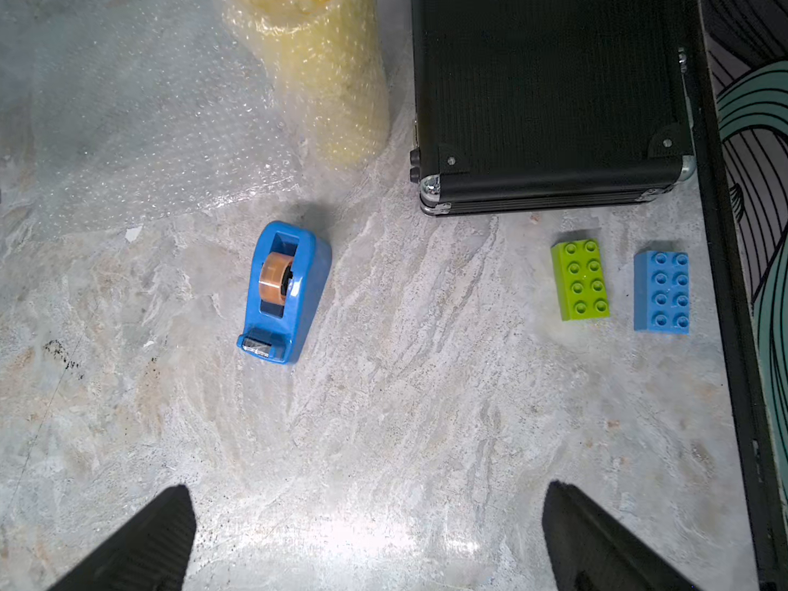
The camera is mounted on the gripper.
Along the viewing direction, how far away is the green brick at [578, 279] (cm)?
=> Somewhere near 31.8 cm.
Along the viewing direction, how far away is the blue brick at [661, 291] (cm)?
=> Somewhere near 30.7 cm.
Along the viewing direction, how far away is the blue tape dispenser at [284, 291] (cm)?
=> Somewhere near 32.0 cm.
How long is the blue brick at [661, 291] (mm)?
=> It's 65 mm long.
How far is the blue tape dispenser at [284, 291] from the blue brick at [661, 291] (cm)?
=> That's roughly 32.0 cm.
